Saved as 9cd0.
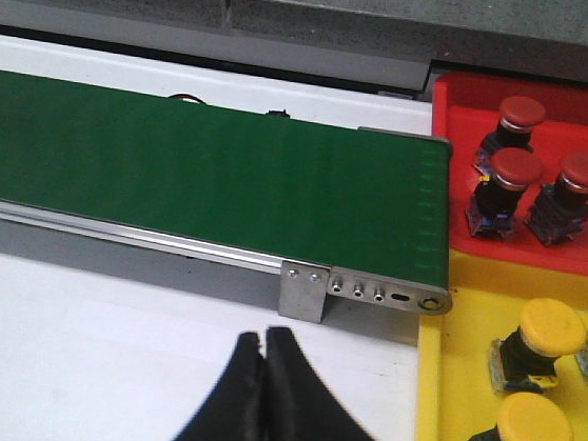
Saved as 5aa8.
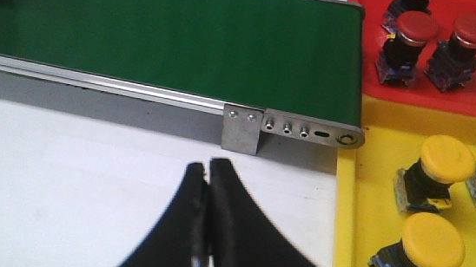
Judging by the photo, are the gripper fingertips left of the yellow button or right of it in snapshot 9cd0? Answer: left
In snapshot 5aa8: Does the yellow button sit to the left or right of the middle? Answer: right
